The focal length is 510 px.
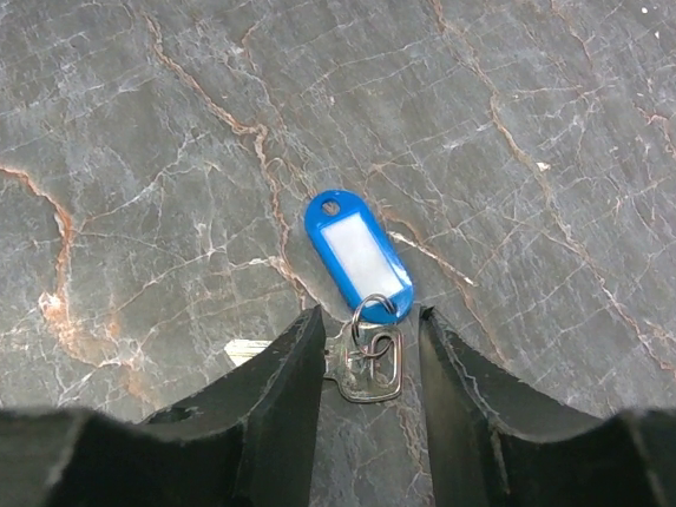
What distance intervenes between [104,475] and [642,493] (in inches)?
1.42

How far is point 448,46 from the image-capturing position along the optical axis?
7.86 inches

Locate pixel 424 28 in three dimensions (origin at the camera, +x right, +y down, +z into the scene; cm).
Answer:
(3.5, -8.9, 20.1)

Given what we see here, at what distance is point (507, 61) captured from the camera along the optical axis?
20.1 cm

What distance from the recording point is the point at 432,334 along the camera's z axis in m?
0.117

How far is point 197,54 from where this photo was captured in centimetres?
18.5

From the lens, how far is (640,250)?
0.179m

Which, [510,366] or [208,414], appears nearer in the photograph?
[208,414]

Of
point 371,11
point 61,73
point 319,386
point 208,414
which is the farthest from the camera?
point 371,11

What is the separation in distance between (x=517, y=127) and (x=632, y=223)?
0.056m

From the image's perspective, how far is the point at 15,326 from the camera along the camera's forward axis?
0.491 ft

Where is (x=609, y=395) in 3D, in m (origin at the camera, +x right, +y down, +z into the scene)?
(0.089, 0.047, 0.160)

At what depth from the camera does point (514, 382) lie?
0.087 meters

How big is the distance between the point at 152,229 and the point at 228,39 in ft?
0.253

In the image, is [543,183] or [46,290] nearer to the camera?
[46,290]

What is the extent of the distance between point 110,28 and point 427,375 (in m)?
0.162

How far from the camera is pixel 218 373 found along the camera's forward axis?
0.151 meters

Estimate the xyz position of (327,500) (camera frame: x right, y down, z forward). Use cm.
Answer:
(-0.3, 6.9, 14.2)

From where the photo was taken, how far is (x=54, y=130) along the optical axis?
0.170 m

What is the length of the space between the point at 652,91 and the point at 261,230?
0.565ft

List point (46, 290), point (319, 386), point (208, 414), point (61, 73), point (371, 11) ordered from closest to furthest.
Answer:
point (208, 414)
point (319, 386)
point (46, 290)
point (61, 73)
point (371, 11)

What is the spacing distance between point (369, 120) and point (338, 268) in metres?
0.060

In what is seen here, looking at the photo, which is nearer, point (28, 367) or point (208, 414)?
point (208, 414)
